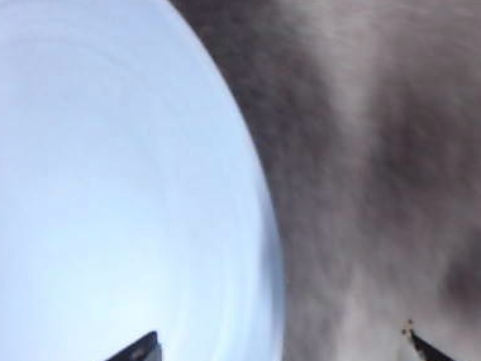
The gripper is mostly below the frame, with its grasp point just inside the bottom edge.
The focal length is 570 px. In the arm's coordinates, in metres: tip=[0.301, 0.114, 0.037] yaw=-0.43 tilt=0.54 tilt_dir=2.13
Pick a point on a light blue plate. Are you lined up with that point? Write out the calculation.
Light blue plate: at (42, 213)
Spot straight below the gripper: (328, 320)
Error right in the image: about -0.099 m
Error up in the image: about 0.027 m
Image right, in the arm's axes = (cos(yaw), sin(yaw)) = (cos(-0.43), sin(-0.43)) = (0.909, -0.417)
Image up, in the arm's axes = (-sin(yaw), cos(yaw)) = (0.417, 0.909)
Move = error right * image right + error up * image up = -0.099 * (0.909, -0.417) + 0.027 * (0.417, 0.909) = (-0.079, 0.066) m
Target = tip + move = (0.301, 0.114) + (-0.079, 0.066) = (0.222, 0.180) m
Length of the move = sqrt((-0.079)^2 + 0.066^2) = 0.103 m
Lined up (within 0.02 m)? 0.103 >= 0.02, so no
